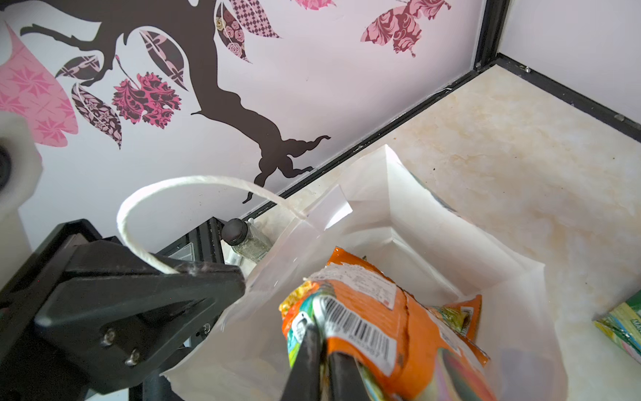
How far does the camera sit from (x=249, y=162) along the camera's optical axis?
0.529 meters

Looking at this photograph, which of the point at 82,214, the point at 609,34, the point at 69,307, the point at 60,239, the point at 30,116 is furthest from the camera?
the point at 82,214

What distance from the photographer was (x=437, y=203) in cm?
17.5

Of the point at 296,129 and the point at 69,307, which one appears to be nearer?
the point at 69,307

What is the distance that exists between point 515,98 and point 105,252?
2.071 feet

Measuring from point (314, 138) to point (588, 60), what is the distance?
497mm

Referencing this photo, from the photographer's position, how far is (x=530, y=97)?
45.8 cm

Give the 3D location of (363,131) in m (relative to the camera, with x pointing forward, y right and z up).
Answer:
(0.596, 0.104, 0.159)

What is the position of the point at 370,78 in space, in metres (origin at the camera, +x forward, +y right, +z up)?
(0.501, 0.103, 0.236)

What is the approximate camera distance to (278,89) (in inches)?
17.38

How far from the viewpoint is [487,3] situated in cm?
47.4

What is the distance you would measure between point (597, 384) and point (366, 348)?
38.4 centimetres

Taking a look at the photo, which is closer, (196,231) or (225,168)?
(225,168)

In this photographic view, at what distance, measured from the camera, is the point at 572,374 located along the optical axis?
28.7 centimetres

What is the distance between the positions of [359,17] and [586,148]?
1.371 ft

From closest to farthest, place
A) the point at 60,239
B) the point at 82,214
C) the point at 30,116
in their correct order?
the point at 60,239
the point at 30,116
the point at 82,214

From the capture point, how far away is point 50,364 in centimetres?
10.8

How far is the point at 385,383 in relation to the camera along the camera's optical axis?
0.077 meters

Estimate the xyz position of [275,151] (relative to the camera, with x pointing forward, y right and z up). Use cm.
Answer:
(53.4, -9.9, 10.1)

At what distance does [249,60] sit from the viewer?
38.9cm

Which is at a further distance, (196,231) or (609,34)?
(196,231)

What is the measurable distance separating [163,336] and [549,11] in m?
0.685

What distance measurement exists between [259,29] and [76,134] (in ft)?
1.008
